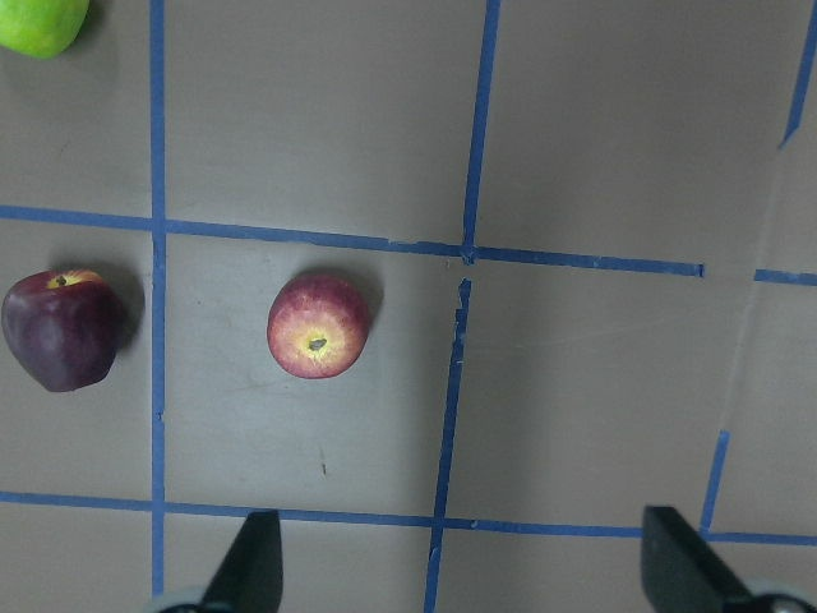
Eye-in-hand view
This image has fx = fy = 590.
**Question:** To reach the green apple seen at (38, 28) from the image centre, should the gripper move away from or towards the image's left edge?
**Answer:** Towards.

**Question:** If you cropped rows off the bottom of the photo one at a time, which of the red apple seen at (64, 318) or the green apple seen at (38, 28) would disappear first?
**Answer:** The red apple.

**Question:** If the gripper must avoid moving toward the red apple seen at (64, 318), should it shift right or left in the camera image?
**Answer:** Right.

